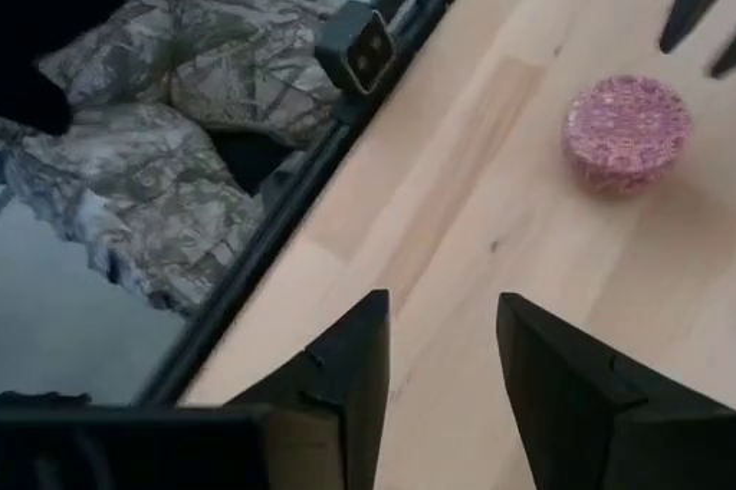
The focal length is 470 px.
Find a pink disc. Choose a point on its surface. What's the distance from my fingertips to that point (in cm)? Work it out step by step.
Where the fingertips would meet: at (449, 314), depth: about 10.9 cm
Pink disc: at (628, 121), depth: about 25.9 cm
Ahead = object depth - fingertip depth = 25.9 - 10.9 = 15.0 cm
Right of the fingertips: about 11.5 cm
Down from the fingertips: about -8.1 cm
Distance = sqrt(ahead^2 + right^2 + down^2) = sqrt(15.0^2 + 11.5^2 + (-8.1)^2) = 20.6 cm
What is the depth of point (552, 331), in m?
0.083
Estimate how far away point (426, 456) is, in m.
0.247
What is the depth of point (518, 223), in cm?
27.9
